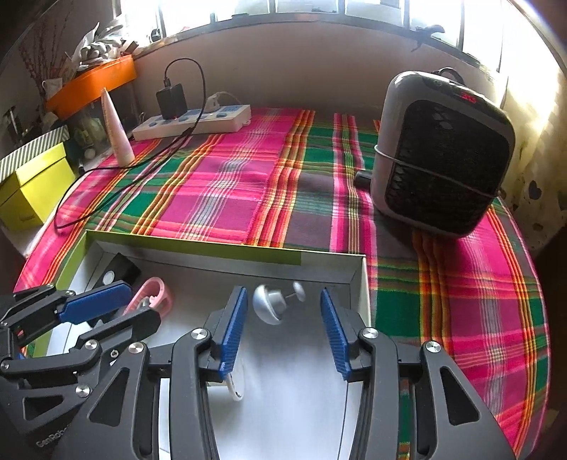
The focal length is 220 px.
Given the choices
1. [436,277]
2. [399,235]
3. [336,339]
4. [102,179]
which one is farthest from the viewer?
[102,179]

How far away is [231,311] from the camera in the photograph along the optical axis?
0.304 ft

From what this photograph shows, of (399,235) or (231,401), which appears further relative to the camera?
(399,235)

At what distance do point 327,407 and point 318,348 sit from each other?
1.54 inches

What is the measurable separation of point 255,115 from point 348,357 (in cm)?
40.7

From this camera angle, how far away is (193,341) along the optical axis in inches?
2.81

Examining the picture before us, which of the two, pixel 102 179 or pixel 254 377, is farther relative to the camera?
pixel 102 179

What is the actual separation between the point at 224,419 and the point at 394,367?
0.333ft

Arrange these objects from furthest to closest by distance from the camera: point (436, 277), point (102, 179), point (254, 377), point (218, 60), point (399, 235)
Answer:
point (218, 60), point (102, 179), point (399, 235), point (436, 277), point (254, 377)

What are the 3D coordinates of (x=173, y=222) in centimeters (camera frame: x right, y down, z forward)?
(-10.4, -1.4, 19.1)

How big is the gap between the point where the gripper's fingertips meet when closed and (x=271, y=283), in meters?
0.019

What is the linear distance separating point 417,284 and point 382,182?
0.279 ft

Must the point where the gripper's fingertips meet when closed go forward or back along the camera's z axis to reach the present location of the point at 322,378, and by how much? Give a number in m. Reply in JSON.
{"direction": "back", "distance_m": 0.023}

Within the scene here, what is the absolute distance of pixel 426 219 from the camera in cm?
15.5

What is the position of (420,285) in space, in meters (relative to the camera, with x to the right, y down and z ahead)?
(0.106, 0.037, 0.140)

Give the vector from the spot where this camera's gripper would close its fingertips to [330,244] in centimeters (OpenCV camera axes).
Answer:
(3.8, -3.1, 4.0)

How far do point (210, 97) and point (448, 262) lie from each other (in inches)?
16.52

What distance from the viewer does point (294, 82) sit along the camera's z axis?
14.41 inches

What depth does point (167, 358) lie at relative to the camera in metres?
0.064

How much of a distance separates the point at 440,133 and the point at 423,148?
0.060 ft

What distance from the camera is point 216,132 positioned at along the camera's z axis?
0.314 m

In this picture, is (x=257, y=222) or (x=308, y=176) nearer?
(x=257, y=222)

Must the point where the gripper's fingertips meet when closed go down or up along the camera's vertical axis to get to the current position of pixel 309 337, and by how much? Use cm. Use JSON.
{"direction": "down", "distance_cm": 2.5}

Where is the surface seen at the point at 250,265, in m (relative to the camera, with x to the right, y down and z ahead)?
(-0.021, 0.018, 0.140)

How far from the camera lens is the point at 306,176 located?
223mm

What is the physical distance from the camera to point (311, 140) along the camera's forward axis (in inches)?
11.13

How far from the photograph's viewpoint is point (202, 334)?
0.076m
